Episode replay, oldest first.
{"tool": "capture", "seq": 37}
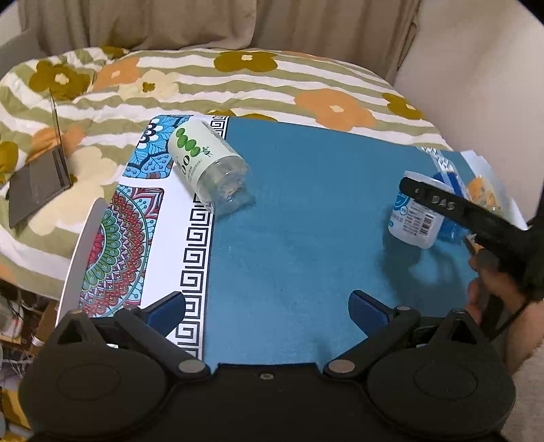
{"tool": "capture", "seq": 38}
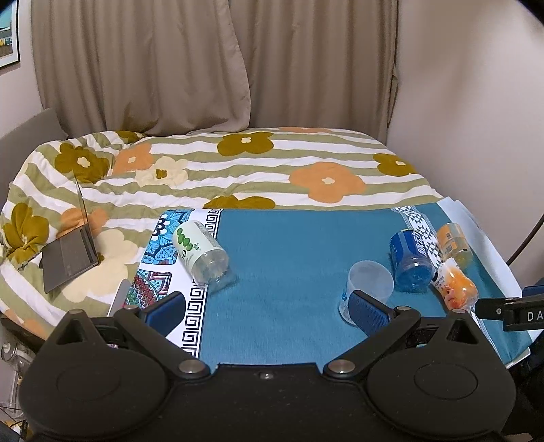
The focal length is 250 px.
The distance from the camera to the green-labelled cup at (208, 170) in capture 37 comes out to 23.7 cm.
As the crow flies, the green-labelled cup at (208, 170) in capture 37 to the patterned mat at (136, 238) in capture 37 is 10.6 cm.
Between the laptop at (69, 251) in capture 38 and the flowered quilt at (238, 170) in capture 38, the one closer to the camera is the laptop.
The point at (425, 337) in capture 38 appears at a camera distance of 8.2 cm.
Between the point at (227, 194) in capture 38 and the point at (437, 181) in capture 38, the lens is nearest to the point at (227, 194) in capture 38.
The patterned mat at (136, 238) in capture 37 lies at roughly 24.5 cm from the camera.
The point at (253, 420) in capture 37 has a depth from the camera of 4.3 cm.
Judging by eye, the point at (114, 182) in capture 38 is 95.1 cm from the camera.
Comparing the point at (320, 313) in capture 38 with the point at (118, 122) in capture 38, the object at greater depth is the point at (118, 122) in capture 38.
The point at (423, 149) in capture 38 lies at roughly 109.6 cm from the camera.
